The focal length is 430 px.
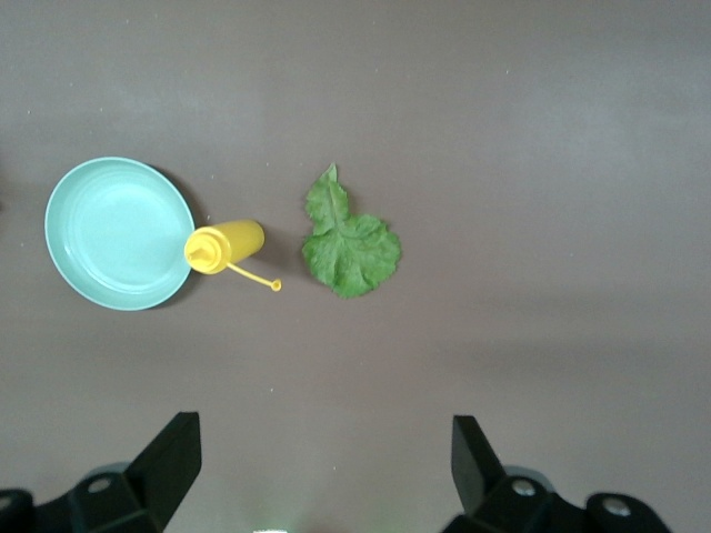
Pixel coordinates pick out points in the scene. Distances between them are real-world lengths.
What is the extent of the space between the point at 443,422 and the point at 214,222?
42.1 centimetres

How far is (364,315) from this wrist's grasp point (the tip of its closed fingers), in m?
0.422

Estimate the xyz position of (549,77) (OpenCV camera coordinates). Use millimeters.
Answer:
(232, -233, 518)

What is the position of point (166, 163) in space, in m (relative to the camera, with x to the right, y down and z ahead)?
(-0.250, -0.136, 0.557)

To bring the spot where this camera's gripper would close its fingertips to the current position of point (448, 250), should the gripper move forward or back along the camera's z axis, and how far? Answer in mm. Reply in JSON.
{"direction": "forward", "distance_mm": 400}

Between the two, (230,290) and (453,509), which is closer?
(230,290)

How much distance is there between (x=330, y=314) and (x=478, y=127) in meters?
0.308

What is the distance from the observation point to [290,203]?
0.560 m

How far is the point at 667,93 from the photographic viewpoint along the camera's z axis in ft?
1.694

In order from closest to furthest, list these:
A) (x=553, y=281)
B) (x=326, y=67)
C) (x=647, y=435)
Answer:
(x=326, y=67)
(x=553, y=281)
(x=647, y=435)

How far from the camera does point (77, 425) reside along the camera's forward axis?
63.6cm

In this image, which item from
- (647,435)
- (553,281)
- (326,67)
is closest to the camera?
(326,67)

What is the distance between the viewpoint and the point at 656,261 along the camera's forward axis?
0.555 m

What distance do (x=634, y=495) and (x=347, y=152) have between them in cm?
64.0

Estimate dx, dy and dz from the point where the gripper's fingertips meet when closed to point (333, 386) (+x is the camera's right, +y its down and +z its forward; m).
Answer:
(-0.024, 0.108, 0.444)

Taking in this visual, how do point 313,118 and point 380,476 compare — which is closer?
point 313,118

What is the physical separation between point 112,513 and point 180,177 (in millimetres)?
526

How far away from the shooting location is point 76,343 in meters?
0.610

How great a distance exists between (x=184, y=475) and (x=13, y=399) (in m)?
0.684

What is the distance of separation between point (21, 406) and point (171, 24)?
584 millimetres

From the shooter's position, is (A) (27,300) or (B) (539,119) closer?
(B) (539,119)

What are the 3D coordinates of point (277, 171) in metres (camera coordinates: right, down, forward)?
(-0.104, -0.125, 0.553)

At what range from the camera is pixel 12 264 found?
592mm

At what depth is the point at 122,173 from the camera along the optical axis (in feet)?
1.806

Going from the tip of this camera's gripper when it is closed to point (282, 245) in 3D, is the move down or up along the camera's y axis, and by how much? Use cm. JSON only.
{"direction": "up", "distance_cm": 9.0}

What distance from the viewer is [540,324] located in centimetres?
57.8

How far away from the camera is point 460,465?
135 mm
